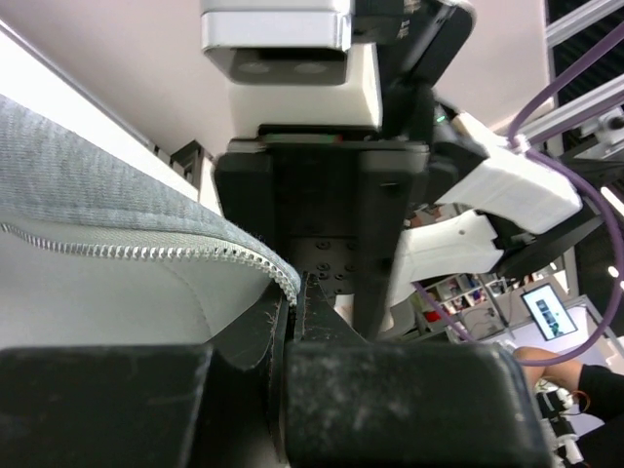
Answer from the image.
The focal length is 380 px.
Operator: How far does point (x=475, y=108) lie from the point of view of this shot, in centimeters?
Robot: 68.4 cm
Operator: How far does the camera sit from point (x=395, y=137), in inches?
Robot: 9.8 in
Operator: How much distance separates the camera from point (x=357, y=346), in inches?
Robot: 1.4 in
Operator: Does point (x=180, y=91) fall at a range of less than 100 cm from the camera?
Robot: yes
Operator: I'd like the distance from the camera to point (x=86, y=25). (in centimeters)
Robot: 46.4 cm
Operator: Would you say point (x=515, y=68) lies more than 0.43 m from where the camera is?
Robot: yes
